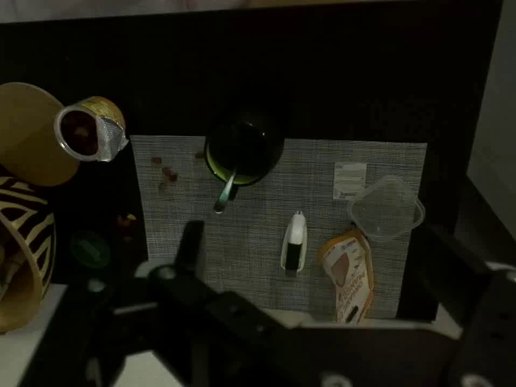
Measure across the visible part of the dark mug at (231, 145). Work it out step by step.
Actual size ≈ 9.1 cm
Opposite edges: (214, 125), (259, 179)
Size in the image = sqrt((259 - 214)^2 + (179 - 125)^2) = 70 px
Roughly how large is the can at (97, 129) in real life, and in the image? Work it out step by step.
Actual size ≈ 10.6 cm
Opposite edges: (60, 144), (124, 119)
Size in the image = sqrt((124 - 60)^2 + (144 - 119)^2) = 69 px
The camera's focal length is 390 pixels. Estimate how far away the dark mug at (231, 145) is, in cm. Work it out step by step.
Depth = focal length * actual size / size in the image = 390 * 9.1 / 70 = 50.7 cm
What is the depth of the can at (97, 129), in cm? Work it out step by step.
Depth = focal length * actual size / size in the image = 390 * 10.6 / 69 = 59.9 cm
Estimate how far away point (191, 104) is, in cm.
59.5
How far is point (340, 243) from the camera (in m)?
0.602
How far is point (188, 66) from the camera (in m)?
0.570
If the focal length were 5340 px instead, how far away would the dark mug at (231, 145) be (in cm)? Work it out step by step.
Depth = focal length * actual size / size in the image = 5340 * 9.1 / 70 = 694.2 cm
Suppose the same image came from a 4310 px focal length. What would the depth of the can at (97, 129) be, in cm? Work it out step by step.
Depth = focal length * actual size / size in the image = 4310 * 10.6 / 69 = 662.1 cm
